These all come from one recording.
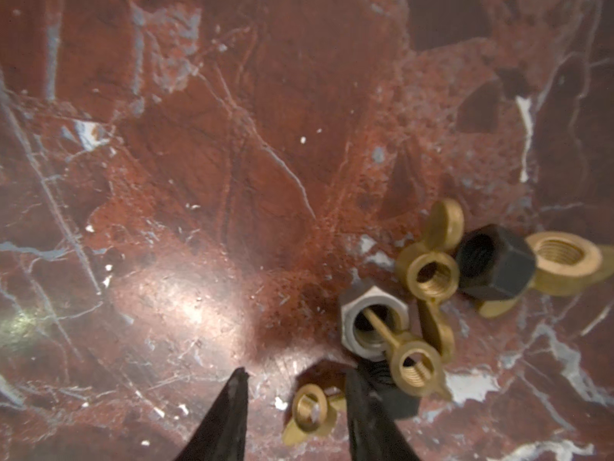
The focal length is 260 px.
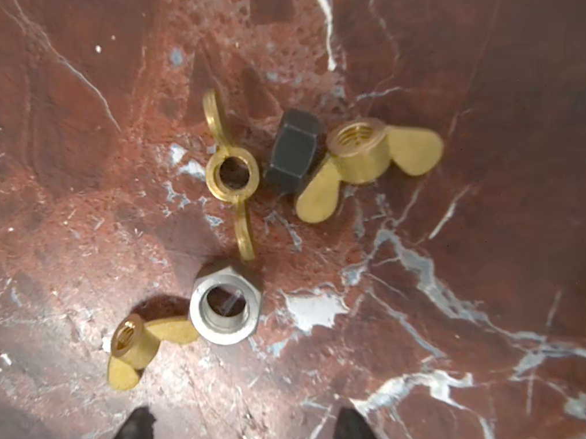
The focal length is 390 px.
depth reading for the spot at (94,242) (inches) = 5.3
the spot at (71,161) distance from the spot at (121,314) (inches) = 2.2
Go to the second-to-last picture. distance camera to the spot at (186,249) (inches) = 3.9
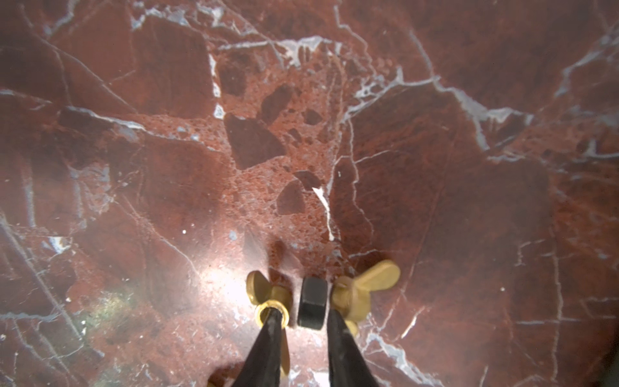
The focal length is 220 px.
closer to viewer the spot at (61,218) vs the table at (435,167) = table at (435,167)
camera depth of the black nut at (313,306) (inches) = 3.8
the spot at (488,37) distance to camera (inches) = 3.6
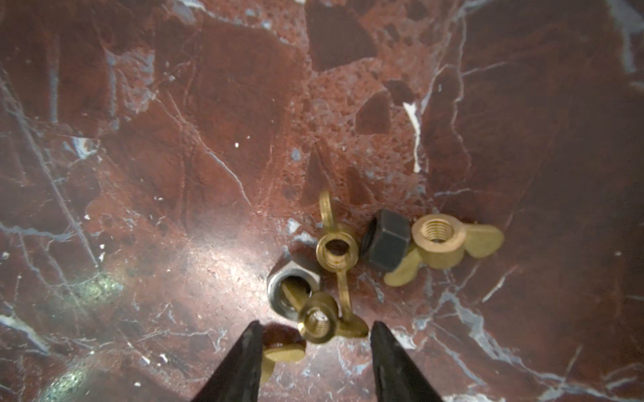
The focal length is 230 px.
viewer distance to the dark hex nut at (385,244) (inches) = 3.2
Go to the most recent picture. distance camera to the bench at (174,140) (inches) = 4.1
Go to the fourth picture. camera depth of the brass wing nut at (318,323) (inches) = 3.4
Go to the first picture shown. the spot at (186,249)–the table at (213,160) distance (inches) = 1.3
